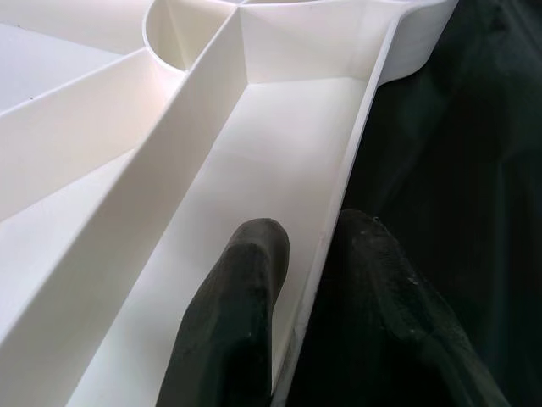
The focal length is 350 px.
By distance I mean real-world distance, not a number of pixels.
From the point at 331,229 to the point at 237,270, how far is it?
0.92 inches

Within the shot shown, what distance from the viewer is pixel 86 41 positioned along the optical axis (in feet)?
0.613

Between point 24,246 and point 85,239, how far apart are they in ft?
0.207

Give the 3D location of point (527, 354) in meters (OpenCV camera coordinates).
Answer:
(0.073, 0.043, 0.099)

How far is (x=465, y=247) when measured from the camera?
0.370 feet

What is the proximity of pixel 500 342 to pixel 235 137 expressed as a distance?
0.407ft

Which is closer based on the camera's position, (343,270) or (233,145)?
(343,270)

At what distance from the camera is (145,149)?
11.1 centimetres

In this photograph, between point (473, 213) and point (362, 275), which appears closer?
point (362, 275)

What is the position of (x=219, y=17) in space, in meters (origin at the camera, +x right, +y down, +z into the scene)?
(-0.024, -0.083, 0.154)

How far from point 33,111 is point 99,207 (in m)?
0.061

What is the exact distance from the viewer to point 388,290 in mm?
62

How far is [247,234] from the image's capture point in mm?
81

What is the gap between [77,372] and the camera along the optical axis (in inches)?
4.10

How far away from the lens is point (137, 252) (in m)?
0.120

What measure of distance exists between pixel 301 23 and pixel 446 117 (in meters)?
0.075

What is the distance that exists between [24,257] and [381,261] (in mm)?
135

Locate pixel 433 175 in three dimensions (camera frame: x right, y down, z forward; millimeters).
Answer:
(59, -10, 128)

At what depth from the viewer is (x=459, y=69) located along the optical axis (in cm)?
16.3

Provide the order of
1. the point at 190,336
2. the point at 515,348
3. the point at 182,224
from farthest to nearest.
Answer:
the point at 182,224 > the point at 515,348 > the point at 190,336

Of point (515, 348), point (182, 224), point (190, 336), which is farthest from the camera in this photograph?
point (182, 224)

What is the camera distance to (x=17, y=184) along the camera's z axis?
0.136 meters

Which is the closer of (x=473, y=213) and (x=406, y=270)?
(x=406, y=270)
